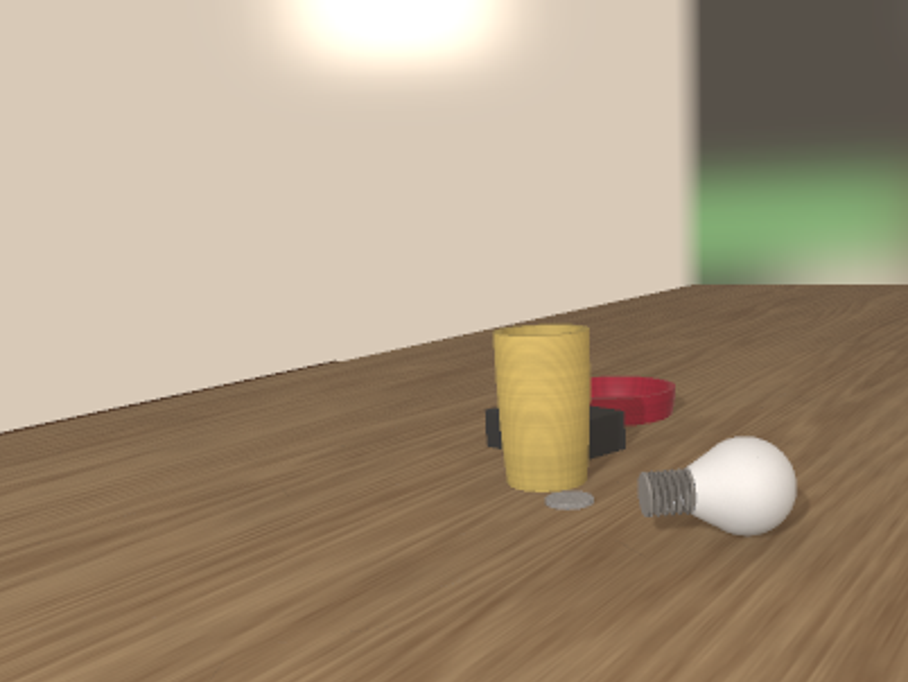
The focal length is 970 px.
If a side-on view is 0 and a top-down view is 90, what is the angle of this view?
around 7 deg
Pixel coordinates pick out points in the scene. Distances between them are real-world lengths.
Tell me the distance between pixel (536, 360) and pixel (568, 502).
around 2.4 in
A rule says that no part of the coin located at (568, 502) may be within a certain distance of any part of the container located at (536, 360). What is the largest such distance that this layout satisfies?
around 0.3 in
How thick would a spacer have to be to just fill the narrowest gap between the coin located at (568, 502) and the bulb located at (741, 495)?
around 1.7 in
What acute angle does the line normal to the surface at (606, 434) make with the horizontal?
around 0 deg
